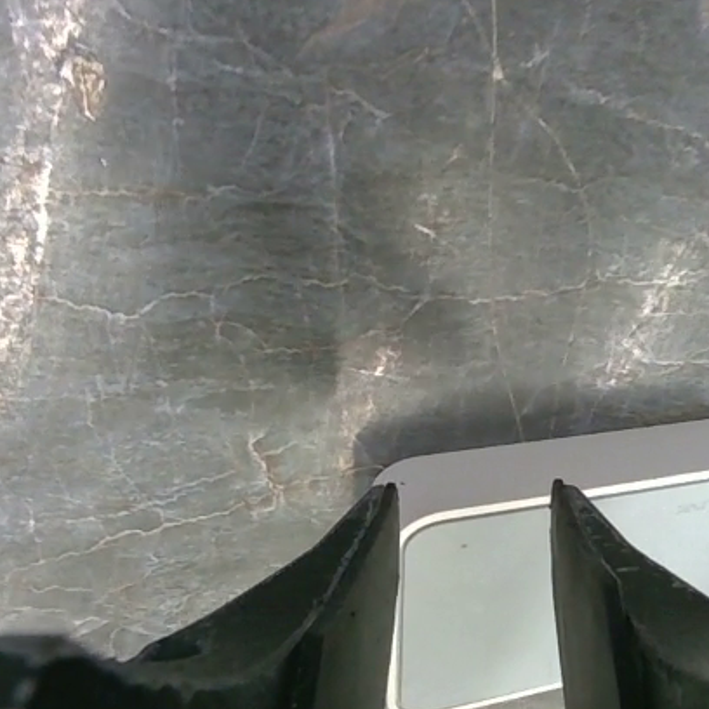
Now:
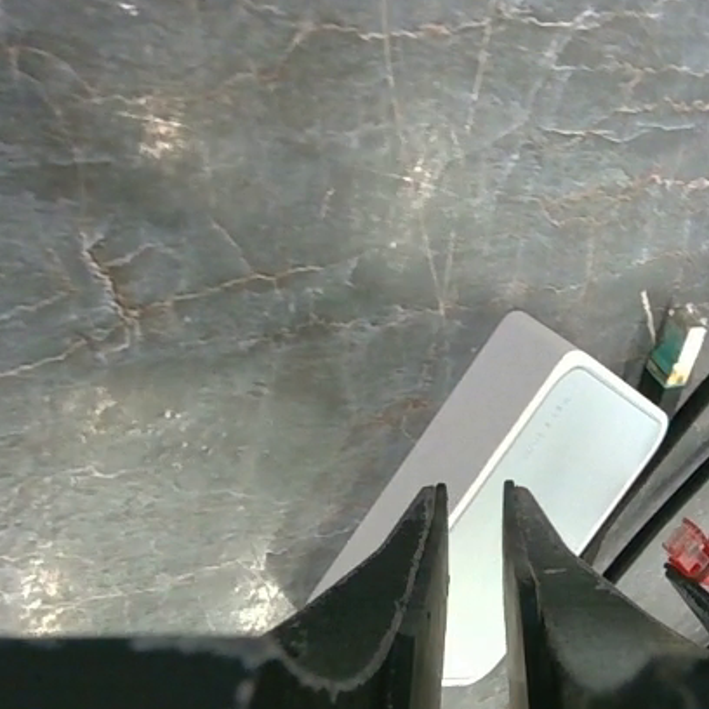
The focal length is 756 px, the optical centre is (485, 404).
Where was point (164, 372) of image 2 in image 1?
[299, 528]
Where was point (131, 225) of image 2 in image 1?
[283, 428]
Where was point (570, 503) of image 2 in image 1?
hidden
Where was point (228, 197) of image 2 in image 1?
[357, 411]
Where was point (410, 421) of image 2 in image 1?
hidden
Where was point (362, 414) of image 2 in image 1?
hidden
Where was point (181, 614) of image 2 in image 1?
hidden
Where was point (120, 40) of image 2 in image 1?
[288, 315]
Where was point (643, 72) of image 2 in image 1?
out of view
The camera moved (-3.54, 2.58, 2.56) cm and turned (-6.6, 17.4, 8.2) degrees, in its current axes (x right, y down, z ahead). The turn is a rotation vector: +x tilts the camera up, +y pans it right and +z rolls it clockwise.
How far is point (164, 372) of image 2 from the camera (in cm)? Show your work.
Match in image 1: (299, 528)
Lens distortion: small
Corrected for the turn = (299, 528) rotated by (6.6, -17.4, -8.2) degrees = (50, 495)
Shift in y = 495 − 372 = 123 px
Pixels from centre = 495 − 404 = 91 px
Depth = (focal length × move down − pixels from centre × move ahead) / shift = (756 × 2.58 − 91 × 2.56) / 123 = (1950.48 − 232.96) / 123 = 1717.52 / 123 = 14.0 cm
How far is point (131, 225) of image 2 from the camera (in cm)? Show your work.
Match in image 1: (283, 428)
Lens distortion: small
Corrected for the turn = (283, 428) rotated by (6.6, -17.4, -8.2) degrees = (6, 388)
Shift in y = 388 − 225 = 163 px
Pixels from centre = 388 − 404 = -16 px
Depth = (focal length × move down − pixels from centre × move ahead) / shift = (756 × 2.58 − (-16) × 2.56) / 163 = (1950.48 − (-40.96)) / 163 = 1991.44 / 163 = 12.2 cm
